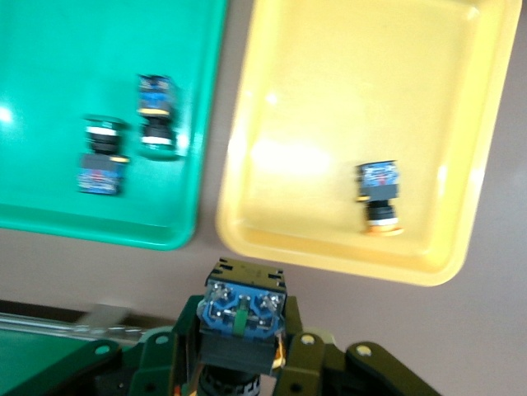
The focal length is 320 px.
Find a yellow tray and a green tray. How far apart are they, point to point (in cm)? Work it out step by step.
Yellow tray: at (352, 82), depth ≈ 34.8 cm
Green tray: at (74, 57), depth ≈ 33.4 cm
Gap across the image ≈ 29.8 cm
Depth gap = 34.8 - 33.4 = 1.4 cm
Straight-line distance = sqrt(gap across the image^2 + depth gap^2) = sqrt(29.8^2 + 1.4^2) = 29.8 cm
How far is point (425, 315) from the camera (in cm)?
36.9
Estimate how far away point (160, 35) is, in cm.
33.7
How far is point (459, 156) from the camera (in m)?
0.350
